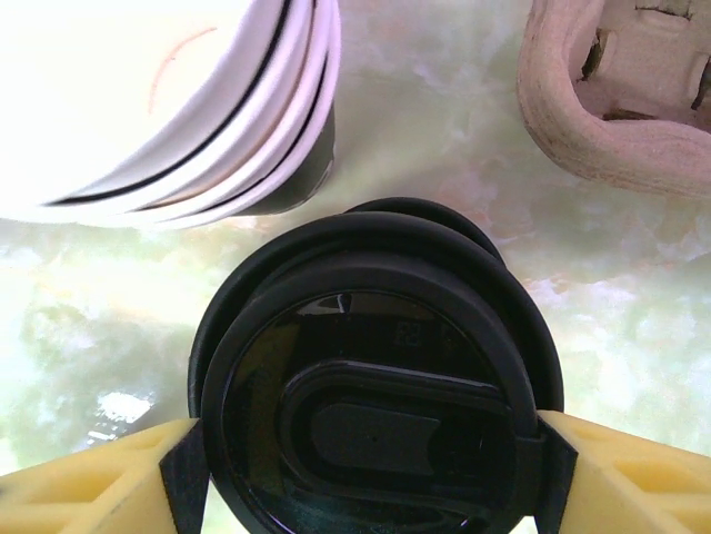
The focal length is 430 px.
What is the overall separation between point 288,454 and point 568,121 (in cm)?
13.0

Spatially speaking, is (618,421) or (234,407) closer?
(234,407)

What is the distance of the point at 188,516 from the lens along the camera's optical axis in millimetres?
82

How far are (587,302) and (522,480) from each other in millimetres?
146

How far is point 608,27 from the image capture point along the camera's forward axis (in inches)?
6.94

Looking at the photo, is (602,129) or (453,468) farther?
(602,129)

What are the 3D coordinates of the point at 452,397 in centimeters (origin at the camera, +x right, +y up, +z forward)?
(1.8, -2.5, 8.4)

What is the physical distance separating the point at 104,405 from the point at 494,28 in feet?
0.883

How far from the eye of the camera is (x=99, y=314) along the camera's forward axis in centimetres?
21.9

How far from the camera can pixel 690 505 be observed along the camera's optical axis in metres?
0.057

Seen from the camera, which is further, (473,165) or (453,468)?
(473,165)

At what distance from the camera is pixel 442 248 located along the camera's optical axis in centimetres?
9.4

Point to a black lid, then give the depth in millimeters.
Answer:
[366,379], 85 millimeters

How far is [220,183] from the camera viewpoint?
0.278 feet

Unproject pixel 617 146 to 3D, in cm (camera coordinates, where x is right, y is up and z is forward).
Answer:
(8.4, 3.9, 13.9)

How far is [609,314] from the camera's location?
8.06 inches

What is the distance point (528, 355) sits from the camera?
97mm

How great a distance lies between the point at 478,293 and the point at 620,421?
16.3 centimetres
